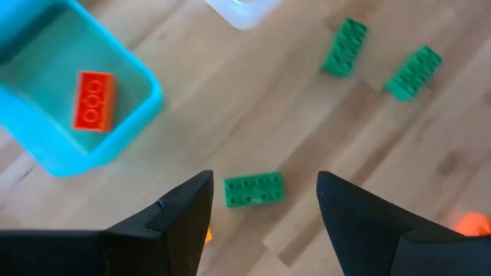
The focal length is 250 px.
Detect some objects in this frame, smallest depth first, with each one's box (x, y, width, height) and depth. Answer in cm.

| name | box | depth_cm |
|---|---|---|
| green toy brick | [224, 172, 61, 36] | 26.8 |
| orange plastic object | [74, 71, 42, 61] | 27.4 |
| green toy brick | [385, 45, 58, 56] | 28.7 |
| green toy brick | [322, 18, 46, 59] | 28.9 |
| blue plastic bin | [0, 0, 163, 176] | 29.1 |
| orange plastic object | [455, 212, 36, 24] | 29.2 |

